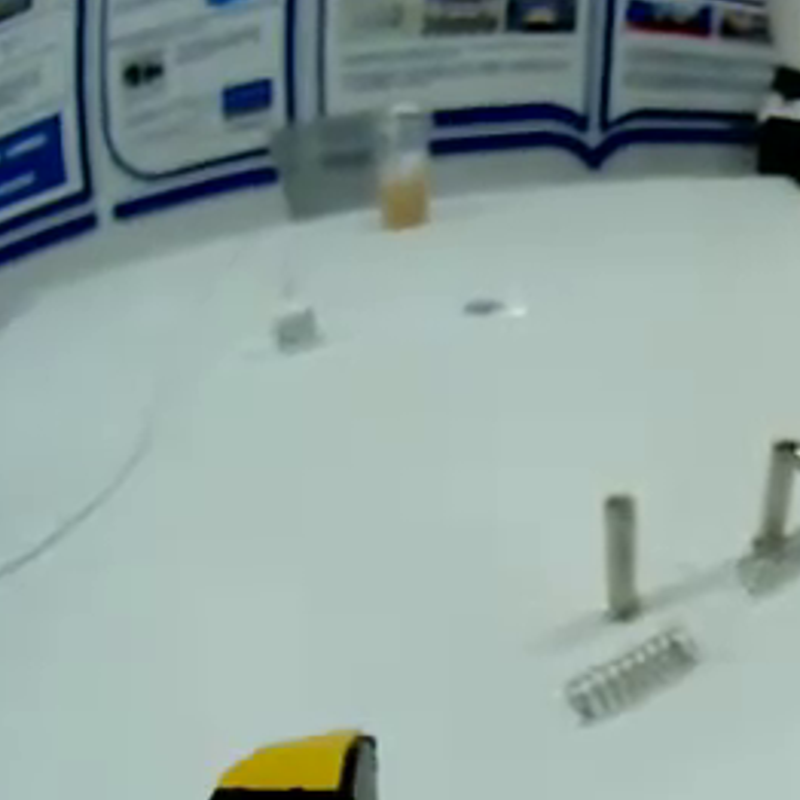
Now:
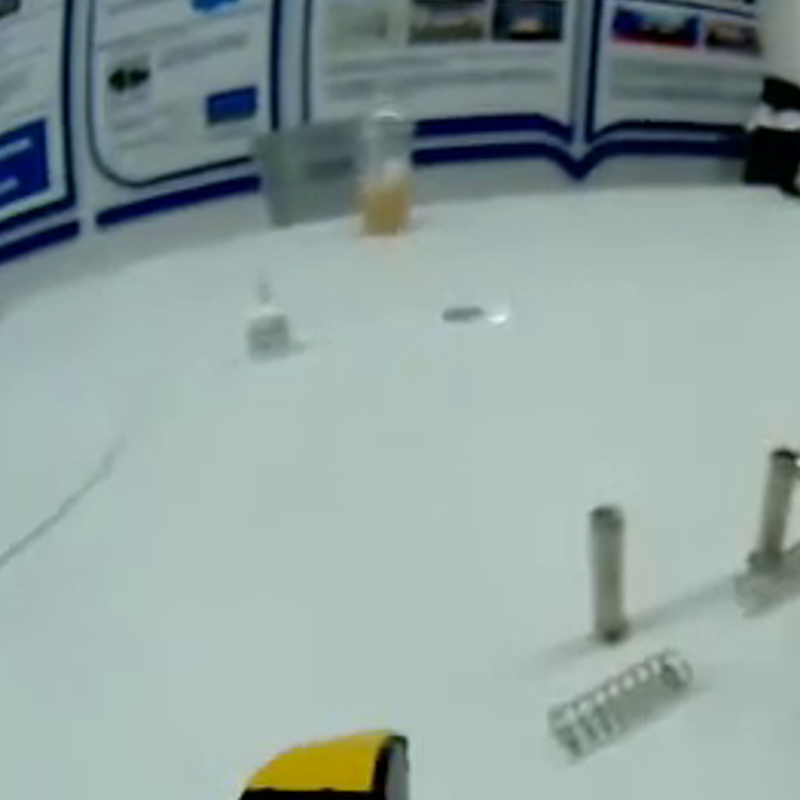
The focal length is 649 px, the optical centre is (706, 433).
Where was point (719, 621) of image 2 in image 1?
[725, 600]
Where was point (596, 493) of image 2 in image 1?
[608, 481]
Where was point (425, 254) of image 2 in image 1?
[443, 247]
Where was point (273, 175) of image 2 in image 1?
[289, 167]
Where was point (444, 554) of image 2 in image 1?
[465, 538]
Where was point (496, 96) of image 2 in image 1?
[510, 86]
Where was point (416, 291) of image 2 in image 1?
[434, 284]
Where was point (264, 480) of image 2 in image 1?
[291, 469]
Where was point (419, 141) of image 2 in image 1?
[436, 132]
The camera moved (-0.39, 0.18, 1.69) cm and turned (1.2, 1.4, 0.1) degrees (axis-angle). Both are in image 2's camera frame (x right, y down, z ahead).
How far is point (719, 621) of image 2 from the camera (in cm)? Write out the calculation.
Same point in image 1: (725, 600)
Lens distortion: small
Without the rotation = (725, 600) rotated by (-1.2, -1.4, -0.1) degrees = (710, 614)
Disparity in x = 710 − 719 = -9 px, too small to triangulate
Depth by eye ≈ 25.5 cm
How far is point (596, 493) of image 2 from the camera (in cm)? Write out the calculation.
Same point in image 1: (608, 481)
Lens distortion: small
Without the rotation = (608, 481) rotated by (-1.2, -1.4, -0.1) degrees = (592, 495)
Disparity in x = 592 − 596 = -4 px, too small to triangulate
Depth by eye ≈ 32.6 cm
